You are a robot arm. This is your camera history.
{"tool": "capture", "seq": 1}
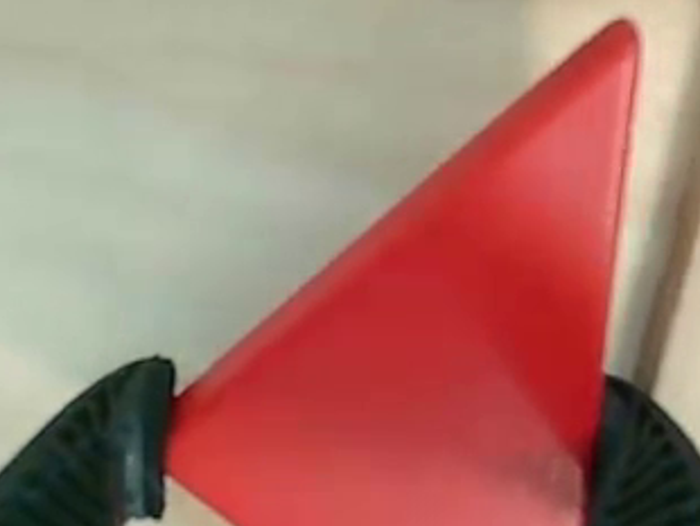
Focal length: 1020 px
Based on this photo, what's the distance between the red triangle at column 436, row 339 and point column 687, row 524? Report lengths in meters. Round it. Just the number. 0.03
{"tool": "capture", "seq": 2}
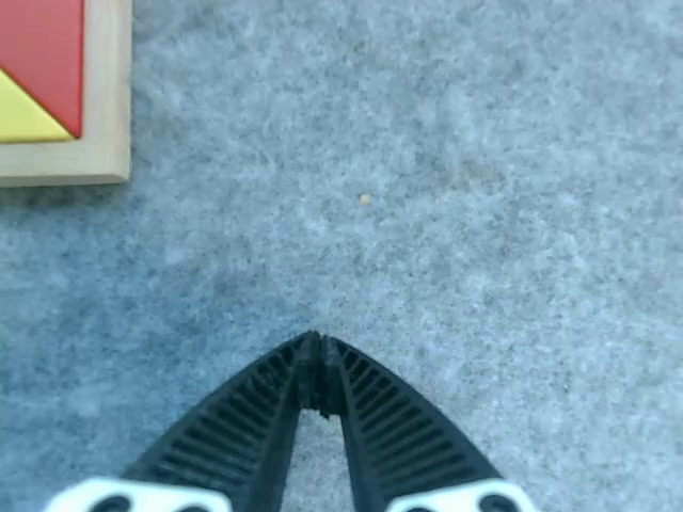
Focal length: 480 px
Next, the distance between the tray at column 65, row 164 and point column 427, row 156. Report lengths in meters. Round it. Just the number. 0.10
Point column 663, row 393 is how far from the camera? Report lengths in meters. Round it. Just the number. 0.14
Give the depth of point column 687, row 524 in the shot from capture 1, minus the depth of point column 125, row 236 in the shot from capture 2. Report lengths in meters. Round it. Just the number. -0.04
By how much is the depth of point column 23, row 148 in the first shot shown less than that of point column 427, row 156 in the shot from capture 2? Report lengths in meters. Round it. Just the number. 0.02
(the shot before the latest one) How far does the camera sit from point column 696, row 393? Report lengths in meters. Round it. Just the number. 0.12
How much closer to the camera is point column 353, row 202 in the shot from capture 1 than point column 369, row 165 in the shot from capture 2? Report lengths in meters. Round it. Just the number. 0.02
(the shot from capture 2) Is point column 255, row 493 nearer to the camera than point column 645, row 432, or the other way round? point column 255, row 493
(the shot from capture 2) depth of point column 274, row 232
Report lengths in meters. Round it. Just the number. 0.14
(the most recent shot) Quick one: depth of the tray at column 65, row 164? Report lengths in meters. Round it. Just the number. 0.13
